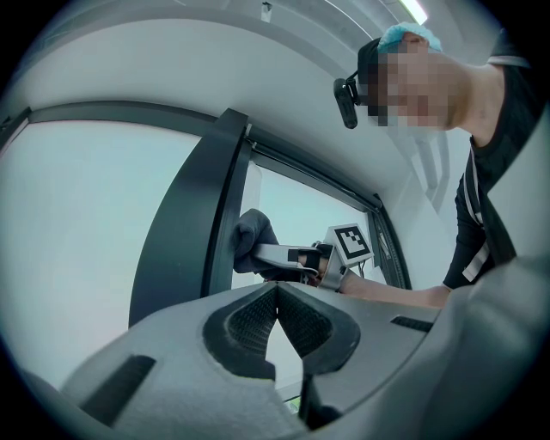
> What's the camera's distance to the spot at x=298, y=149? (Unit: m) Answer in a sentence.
From where the picture was taken, the spot at x=298, y=149 is about 0.403 metres away.
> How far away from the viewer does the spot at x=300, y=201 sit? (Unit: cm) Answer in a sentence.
The estimated depth of the spot at x=300, y=201 from the camera is 49.1 centimetres.
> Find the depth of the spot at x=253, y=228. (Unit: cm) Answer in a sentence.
The distance from the camera to the spot at x=253, y=228 is 19.3 centimetres.
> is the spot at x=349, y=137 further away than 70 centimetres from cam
No.
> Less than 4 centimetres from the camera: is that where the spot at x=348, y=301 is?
No.
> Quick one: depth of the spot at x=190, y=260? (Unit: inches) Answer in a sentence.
The depth of the spot at x=190, y=260 is 5.4 inches.
